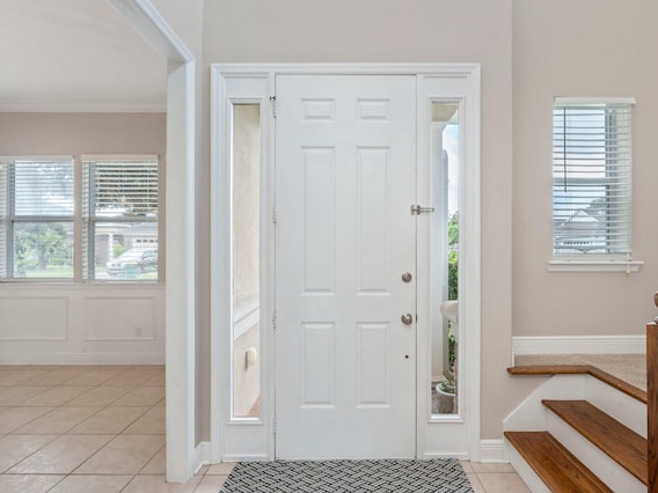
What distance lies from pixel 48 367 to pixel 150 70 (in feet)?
11.2

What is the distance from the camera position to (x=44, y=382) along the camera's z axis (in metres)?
4.20

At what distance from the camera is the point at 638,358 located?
107 inches

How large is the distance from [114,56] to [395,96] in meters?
2.54

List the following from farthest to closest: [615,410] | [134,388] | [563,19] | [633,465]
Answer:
[134,388] > [563,19] > [615,410] > [633,465]

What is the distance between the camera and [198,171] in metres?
2.52

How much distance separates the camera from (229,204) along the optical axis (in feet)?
8.49

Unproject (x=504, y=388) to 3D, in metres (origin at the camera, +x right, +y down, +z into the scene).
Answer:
(1.07, 0.86, 2.53)

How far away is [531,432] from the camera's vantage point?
2.52 meters

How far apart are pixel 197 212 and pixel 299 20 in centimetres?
132

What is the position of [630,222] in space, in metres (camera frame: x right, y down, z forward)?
(2.09, -0.16, 2.85)

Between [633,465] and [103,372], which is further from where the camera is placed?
[103,372]

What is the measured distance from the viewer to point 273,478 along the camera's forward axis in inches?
92.8

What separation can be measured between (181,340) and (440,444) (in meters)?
1.67

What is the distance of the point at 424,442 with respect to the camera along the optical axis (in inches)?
99.6

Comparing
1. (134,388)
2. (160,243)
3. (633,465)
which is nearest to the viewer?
(633,465)

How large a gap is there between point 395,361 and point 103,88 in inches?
156

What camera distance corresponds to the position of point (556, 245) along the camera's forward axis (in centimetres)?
287

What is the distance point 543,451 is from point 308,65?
2.60 m

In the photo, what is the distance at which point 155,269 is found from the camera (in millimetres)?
4750

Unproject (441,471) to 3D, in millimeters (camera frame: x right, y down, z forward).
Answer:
(651, 1298, 2398)

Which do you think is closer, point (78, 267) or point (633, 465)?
point (633, 465)

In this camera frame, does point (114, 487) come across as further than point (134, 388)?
No
